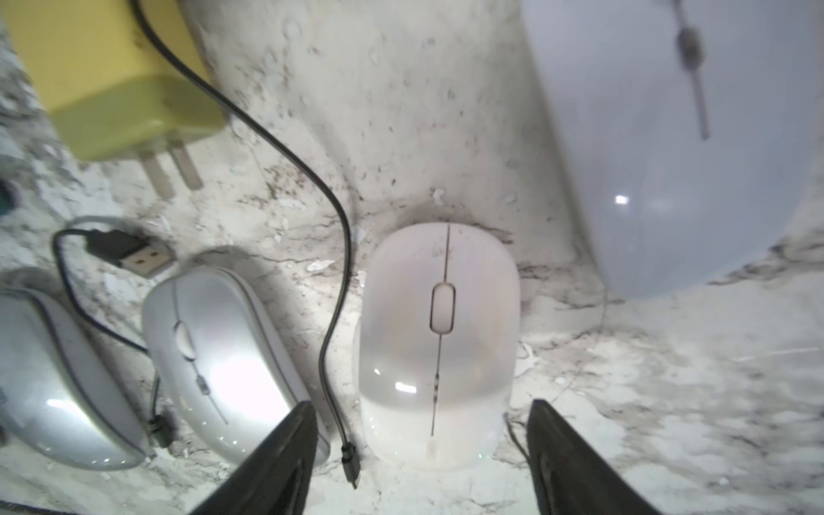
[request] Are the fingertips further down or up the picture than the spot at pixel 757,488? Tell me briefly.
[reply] In the picture, the fingertips appear further up.
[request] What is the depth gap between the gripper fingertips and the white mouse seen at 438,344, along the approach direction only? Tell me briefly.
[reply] That'd be 0.5 inches.
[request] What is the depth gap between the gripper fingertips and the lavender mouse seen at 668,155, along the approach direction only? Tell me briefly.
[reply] That'd be 0.6 inches.
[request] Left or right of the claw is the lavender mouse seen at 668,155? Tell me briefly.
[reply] Going by the photo, right.
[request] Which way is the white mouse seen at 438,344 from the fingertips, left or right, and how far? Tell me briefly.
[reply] About 0.3 inches right, I think.
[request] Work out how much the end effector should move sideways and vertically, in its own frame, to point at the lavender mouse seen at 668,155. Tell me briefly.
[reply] Go 2.6 inches right and 3.0 inches up.
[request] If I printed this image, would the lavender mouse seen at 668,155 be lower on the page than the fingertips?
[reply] No.
